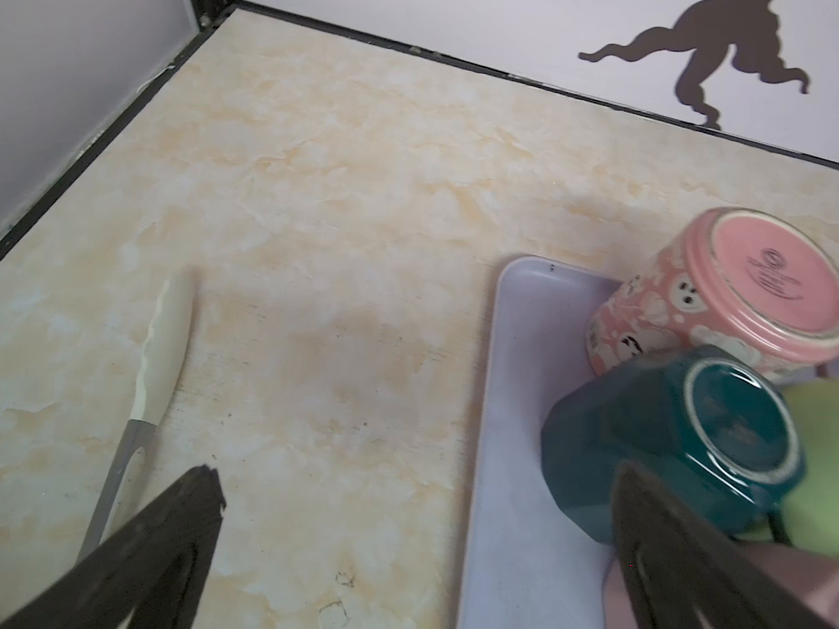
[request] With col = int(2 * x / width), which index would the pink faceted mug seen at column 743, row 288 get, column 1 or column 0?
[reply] column 1
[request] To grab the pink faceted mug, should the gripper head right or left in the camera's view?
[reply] right
